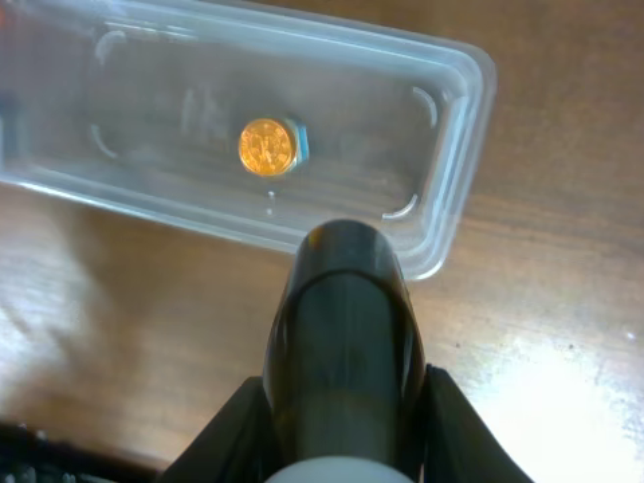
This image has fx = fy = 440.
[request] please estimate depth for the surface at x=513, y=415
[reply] 37.6 cm
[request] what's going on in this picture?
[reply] a dark gripper is reaching toward a clear plastic tub with a small round orange-gold object in it, on a brown surface.
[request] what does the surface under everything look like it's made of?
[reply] it looks like it's made of brown wood.
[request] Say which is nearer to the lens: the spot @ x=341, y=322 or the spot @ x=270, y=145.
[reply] The spot @ x=341, y=322
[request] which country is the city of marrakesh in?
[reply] morocco
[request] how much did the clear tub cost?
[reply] can't tell from a photo
